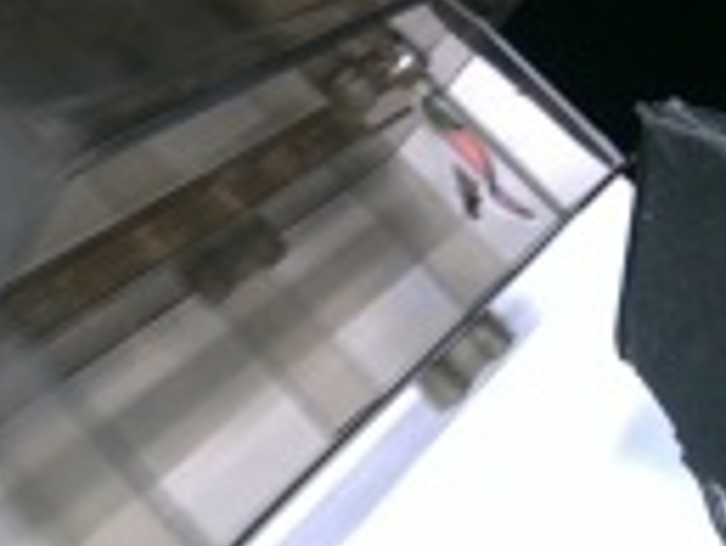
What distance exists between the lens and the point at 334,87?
0.270 metres

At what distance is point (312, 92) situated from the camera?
257 millimetres

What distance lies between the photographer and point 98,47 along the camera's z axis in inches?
7.64

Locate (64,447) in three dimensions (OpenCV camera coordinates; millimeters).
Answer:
(-68, 40, 275)

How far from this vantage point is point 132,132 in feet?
0.620

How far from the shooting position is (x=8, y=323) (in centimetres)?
20.6

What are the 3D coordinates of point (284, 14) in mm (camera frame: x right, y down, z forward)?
(-16, -50, 235)

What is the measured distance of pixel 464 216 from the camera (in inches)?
16.80

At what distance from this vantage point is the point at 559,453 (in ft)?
1.242

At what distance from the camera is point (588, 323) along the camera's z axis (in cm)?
43.4

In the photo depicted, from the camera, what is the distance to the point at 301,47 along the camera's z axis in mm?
231

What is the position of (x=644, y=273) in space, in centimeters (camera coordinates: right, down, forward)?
(2.3, 0.0, 10.8)
